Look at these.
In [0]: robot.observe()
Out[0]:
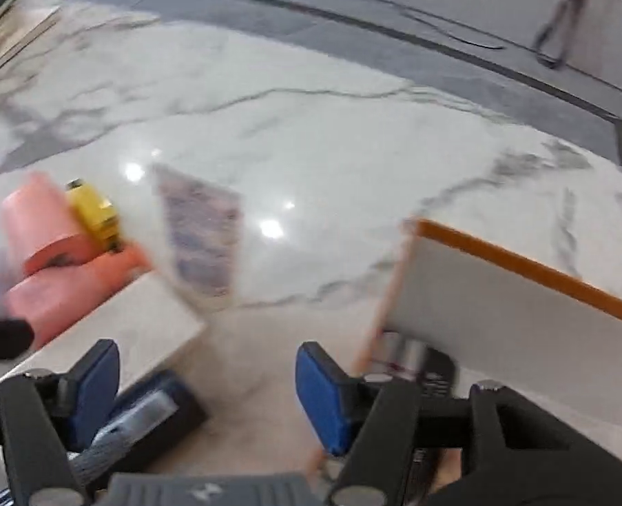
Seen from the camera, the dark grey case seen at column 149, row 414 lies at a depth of 0.264 meters.
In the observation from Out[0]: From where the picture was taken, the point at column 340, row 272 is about 0.379 meters away.
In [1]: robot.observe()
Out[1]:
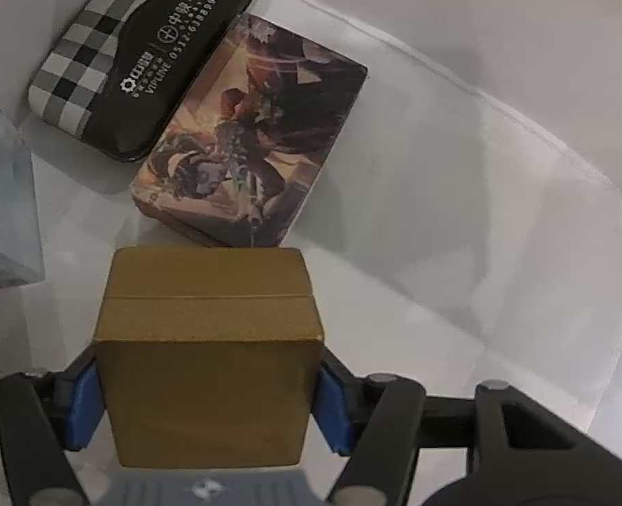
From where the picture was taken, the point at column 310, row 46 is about 0.185 meters away.
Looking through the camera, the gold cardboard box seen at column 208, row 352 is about 0.113 meters away.
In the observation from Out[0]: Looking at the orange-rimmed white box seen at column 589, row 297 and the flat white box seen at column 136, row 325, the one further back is the flat white box.
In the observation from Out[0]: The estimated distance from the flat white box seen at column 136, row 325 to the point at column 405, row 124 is 0.329 meters.
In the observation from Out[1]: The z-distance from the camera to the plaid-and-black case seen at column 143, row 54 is 0.179 meters.
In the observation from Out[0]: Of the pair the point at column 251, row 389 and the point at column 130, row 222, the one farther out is the point at column 130, row 222.
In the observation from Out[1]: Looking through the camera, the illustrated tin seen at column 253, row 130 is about 0.178 meters away.
